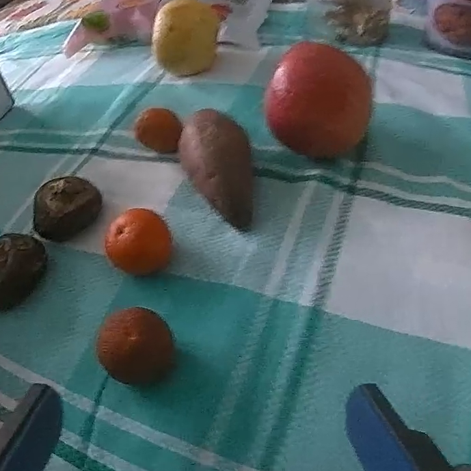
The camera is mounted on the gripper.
What's the grasp width for the sweet potato seen at <216, 152> in cm? Digits only.
Answer: 3.6
How wide does the hand have to open to take the small orange seen at <136, 239> in cm? Digits only.
Answer: 3.2
How far apart are the orange-red round fruit seen at <318, 91> and the small orange seen at <136, 239> in real space, point to point in cm? Digits only.
Answer: 11.6
